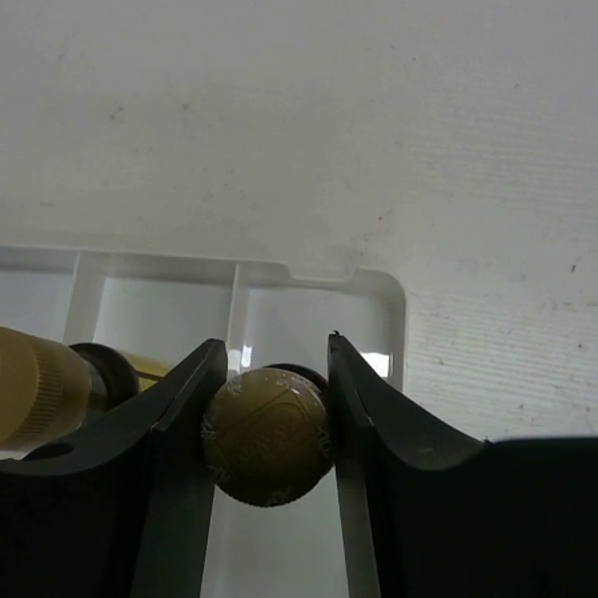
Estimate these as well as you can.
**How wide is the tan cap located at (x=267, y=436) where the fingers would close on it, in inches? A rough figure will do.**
1

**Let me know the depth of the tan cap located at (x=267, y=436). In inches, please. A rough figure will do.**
4

